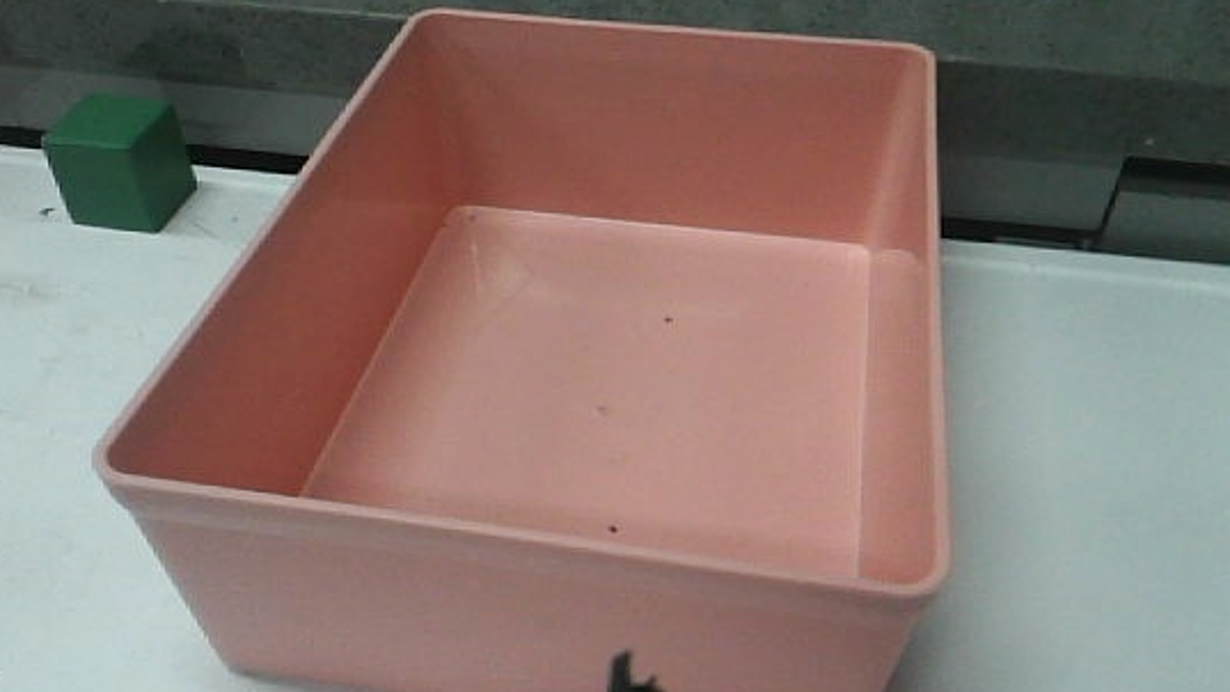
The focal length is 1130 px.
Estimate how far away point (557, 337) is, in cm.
51.8
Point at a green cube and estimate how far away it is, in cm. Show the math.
Location: (117, 147)
Endpoints: (100, 95), (138, 229)
Span in the image = √((138 − 100)² + (229 − 95)²) = 139 px
Physical span ≈ 7.1 cm
Depth = focal length × physical span / span in the image = 1130 × 7.1 / 139 = 57.7 cm
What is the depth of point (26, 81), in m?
0.618
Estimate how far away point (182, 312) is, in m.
0.540
